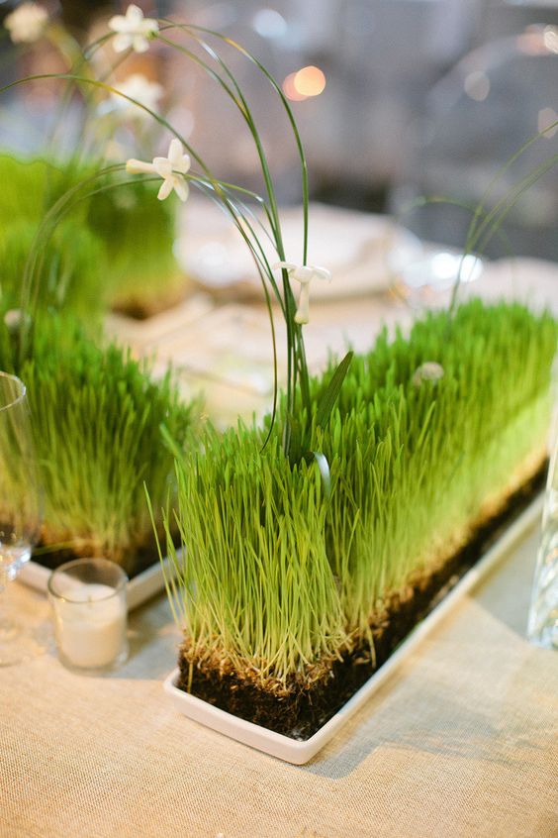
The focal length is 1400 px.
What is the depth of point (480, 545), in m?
1.105
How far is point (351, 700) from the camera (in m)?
0.927
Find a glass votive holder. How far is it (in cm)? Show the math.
Pixel: (89, 614)
Endpoints: (84, 559), (95, 672)
Size in pixels = sqrt((95 - 84)^2 + (672 - 559)^2) = 114 px
Actual size: about 7.8 cm
Depth = focal length * actual size / size in pixels = 1400 * 7.8 / 114 = 95.8 cm
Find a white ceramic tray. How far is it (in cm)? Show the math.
Pixel: (368, 687)
Endpoints: (232, 738), (540, 512)
Size in pixels = sqrt((540 - 232)^2 + (738 - 512)^2) = 382 px
Actual size: about 25.2 cm
Depth = focal length * actual size / size in pixels = 1400 * 25.2 / 382 = 92.4 cm
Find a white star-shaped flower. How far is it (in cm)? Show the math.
Pixel: (166, 170)
Endpoints: (127, 161), (184, 174)
Size in pixels = sqrt((184 - 127)^2 + (174 - 161)^2) = 58 px
Actual size: about 3.7 cm
Depth = focal length * actual size / size in pixels = 1400 * 3.7 / 58 = 89.3 cm
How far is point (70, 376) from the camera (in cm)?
104.1
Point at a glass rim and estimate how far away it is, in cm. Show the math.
Pixel: (84, 562)
Endpoints: (46, 582), (127, 575)
Size in pixels = sqrt((127 - 46)^2 + (582 - 575)^2) = 81 px
Actual size: about 5.7 cm
Depth = focal length * actual size / size in pixels = 1400 * 5.7 / 81 = 98.5 cm
